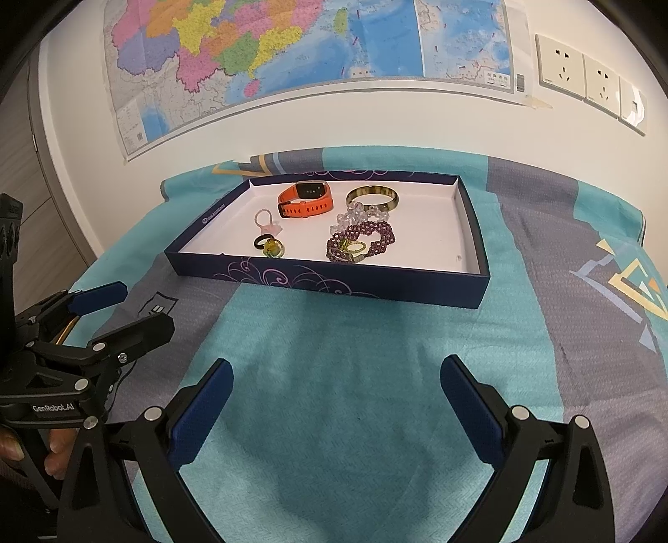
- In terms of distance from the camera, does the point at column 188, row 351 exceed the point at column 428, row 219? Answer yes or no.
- no
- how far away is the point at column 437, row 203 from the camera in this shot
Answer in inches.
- 10.8 in
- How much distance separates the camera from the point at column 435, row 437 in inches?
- 4.3 in
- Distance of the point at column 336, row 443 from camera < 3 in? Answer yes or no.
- no
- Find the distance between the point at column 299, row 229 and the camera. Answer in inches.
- 10.4 in
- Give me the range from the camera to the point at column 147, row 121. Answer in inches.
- 15.5 in
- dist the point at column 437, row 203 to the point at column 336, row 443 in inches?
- 10.6 in
